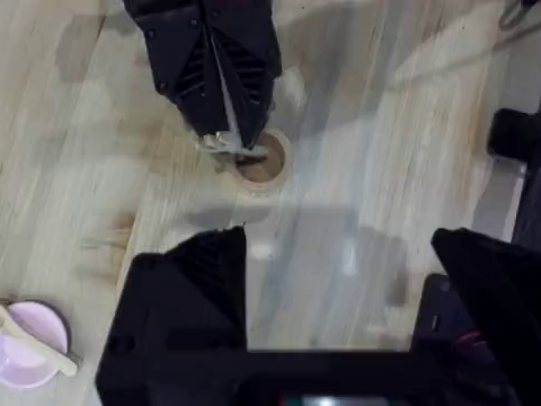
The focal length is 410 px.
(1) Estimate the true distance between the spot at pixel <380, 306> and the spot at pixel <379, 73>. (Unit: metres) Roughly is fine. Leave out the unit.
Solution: 0.23
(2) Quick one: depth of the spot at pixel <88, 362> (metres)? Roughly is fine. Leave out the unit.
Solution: 0.38
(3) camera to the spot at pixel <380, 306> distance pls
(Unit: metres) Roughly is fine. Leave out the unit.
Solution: 0.39
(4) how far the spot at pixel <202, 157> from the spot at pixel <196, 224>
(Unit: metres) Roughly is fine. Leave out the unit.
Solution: 0.07
